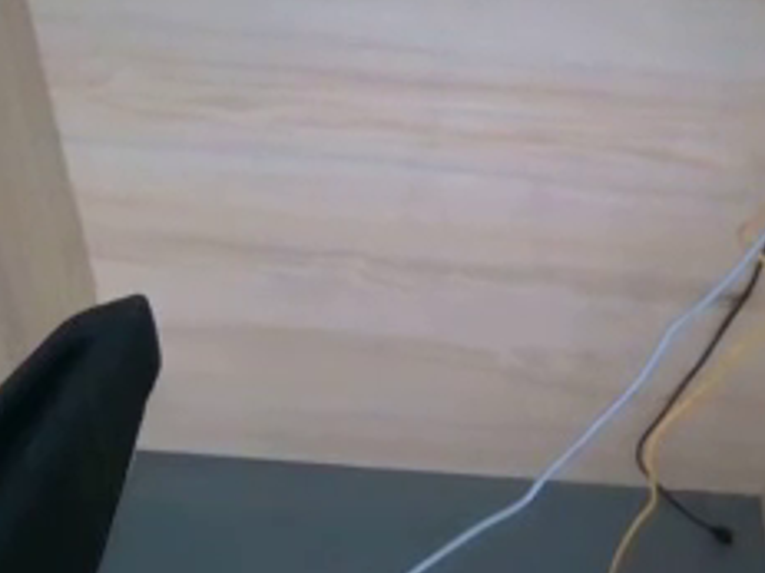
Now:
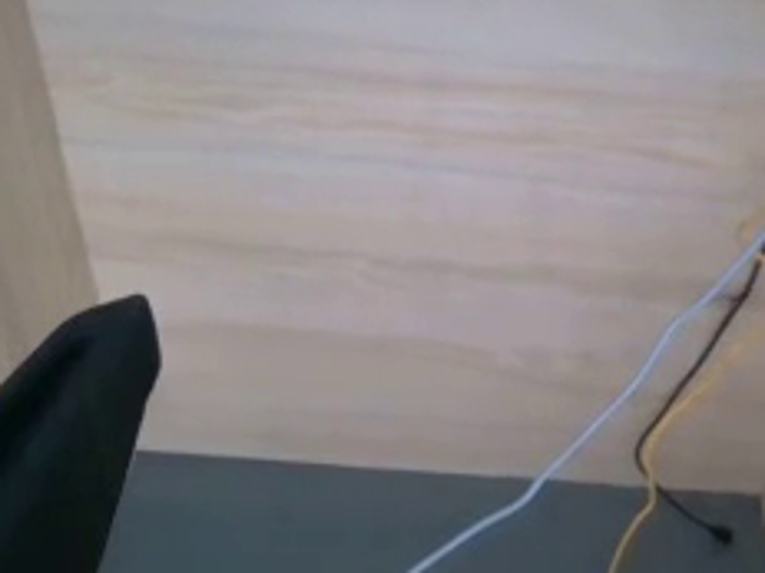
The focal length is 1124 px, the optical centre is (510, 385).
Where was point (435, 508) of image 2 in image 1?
[436, 508]
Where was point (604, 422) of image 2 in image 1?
[605, 422]
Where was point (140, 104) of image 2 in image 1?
[141, 103]
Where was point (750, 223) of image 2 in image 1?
[751, 224]
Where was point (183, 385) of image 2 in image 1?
[183, 385]
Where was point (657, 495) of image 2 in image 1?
[658, 495]
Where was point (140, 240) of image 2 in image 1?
[140, 240]
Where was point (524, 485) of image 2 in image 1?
[525, 485]
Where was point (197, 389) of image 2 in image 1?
[197, 389]
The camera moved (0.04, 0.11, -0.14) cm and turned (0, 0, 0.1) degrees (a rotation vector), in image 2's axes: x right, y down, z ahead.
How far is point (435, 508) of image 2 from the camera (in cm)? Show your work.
Same point in image 1: (436, 508)
Lens distortion: small
Corrected for the turn = (436, 508) rotated by (0, 0, -0.1) degrees = (436, 508)
Disparity in x = 436 - 435 = 1 px, too small to triangulate
Depth: about 121.9 cm
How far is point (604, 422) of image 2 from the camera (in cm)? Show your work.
Same point in image 1: (605, 422)
Lens distortion: small
Corrected for the turn = (605, 422) rotated by (0, 0, -0.1) degrees = (605, 422)
Disparity in x = 605 - 604 = 1 px, too small to triangulate
Depth: about 118.1 cm
